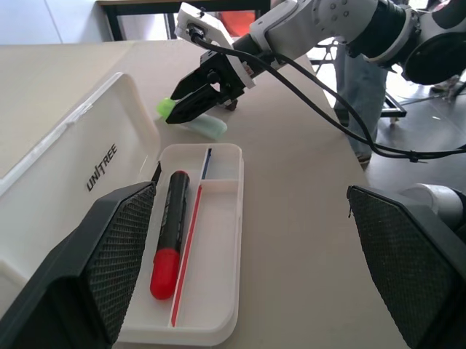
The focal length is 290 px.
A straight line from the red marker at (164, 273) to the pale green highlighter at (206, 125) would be 20 centimetres long.
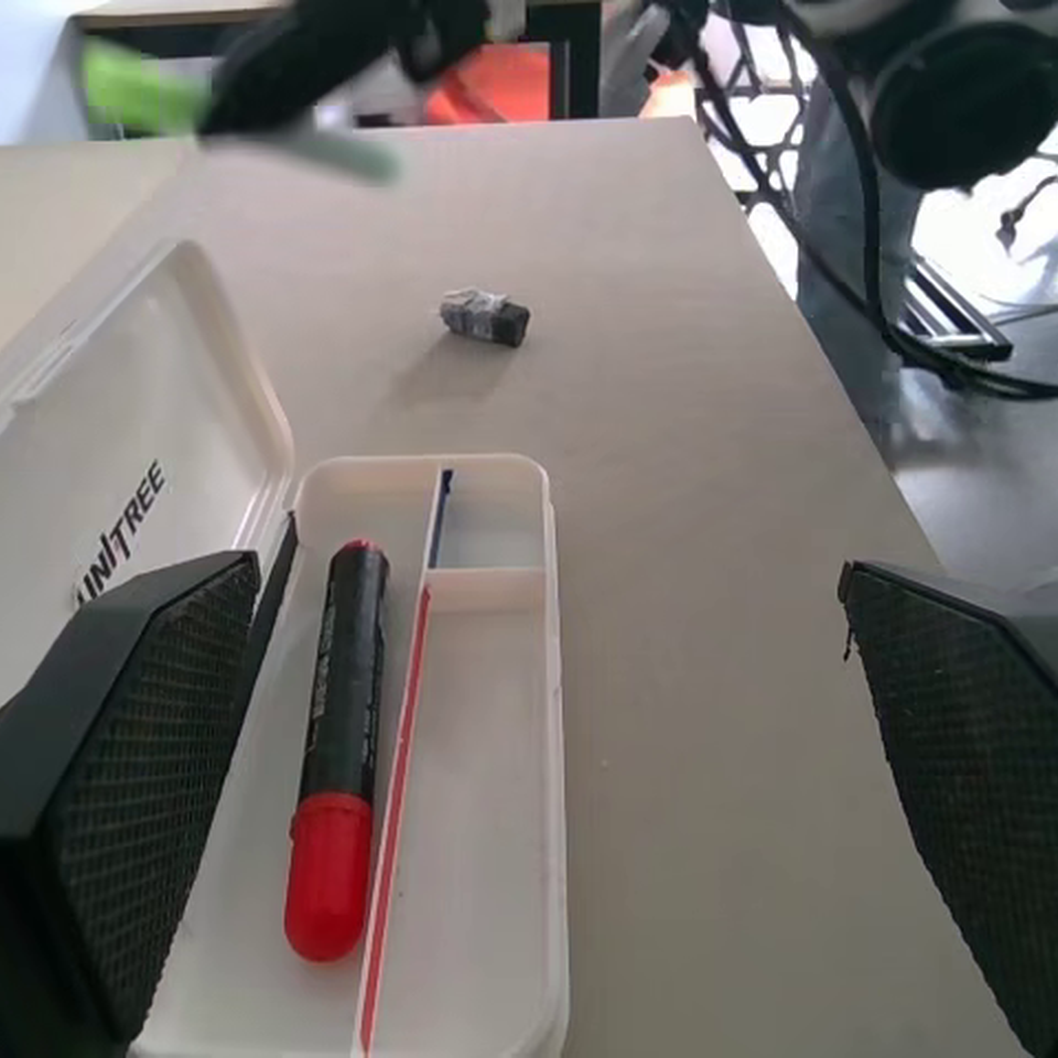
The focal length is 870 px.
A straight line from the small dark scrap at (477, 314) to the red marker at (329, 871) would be 26 centimetres long.
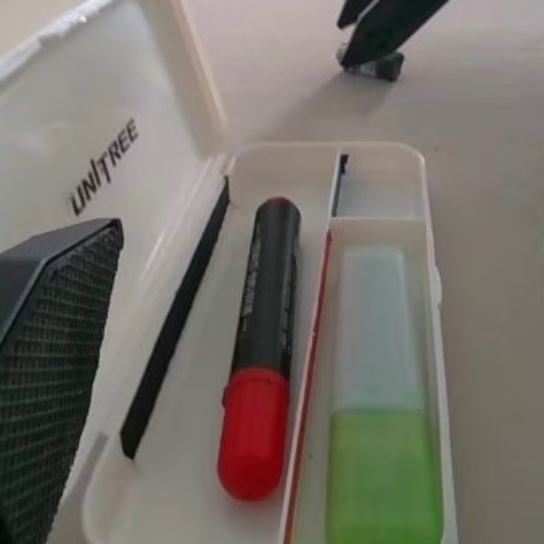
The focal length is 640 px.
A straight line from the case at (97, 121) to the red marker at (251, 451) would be 11 centimetres long.
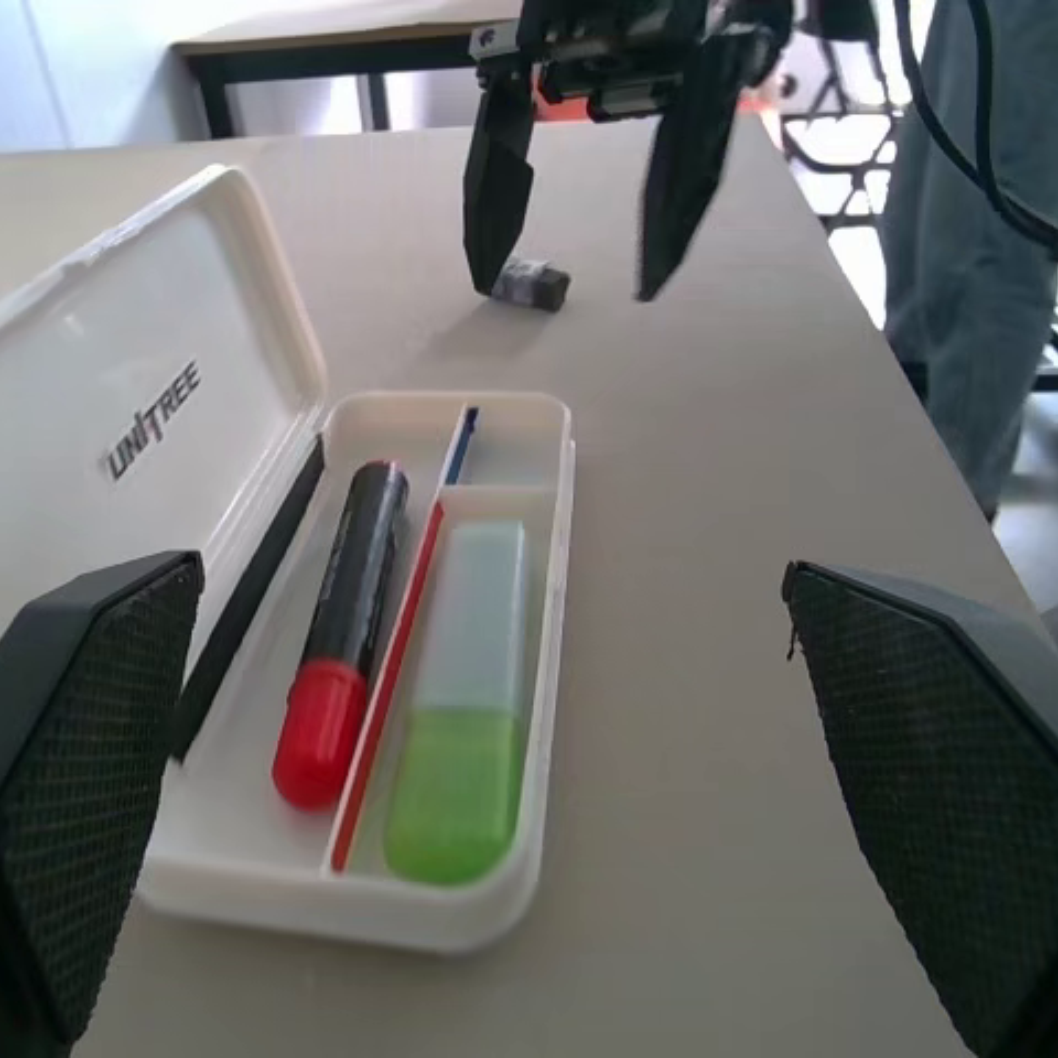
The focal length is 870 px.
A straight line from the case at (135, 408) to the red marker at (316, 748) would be 9 centimetres long.
